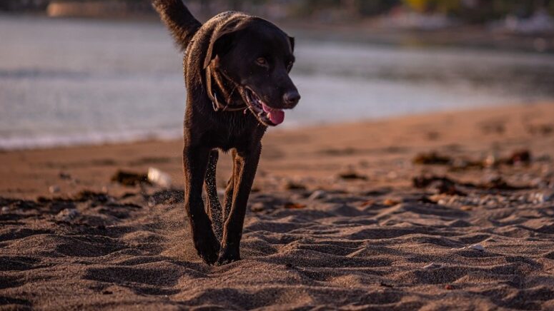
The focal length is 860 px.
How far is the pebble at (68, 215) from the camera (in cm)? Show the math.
Endpoints: (55, 215), (79, 215)
Actual span: about 19.1 cm
Span in the image = 79 - 55 = 24 px
Distance from the camera = focal length * actual span / span in the image = 860 * 19.1 / 24 = 684.4 cm
